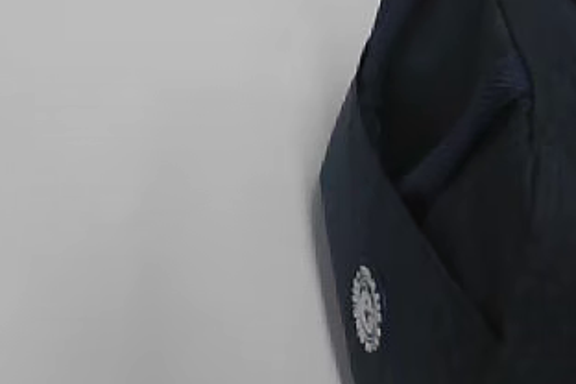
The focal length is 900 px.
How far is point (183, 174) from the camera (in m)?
0.46
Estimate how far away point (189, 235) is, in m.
0.43
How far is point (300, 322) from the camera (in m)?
0.40
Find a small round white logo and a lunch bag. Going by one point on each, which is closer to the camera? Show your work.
Small round white logo: at (368, 305), depth ≈ 34.4 cm
Lunch bag: at (549, 239), depth ≈ 25.1 cm
Depths: 25.1 < 34.4
Closer: lunch bag
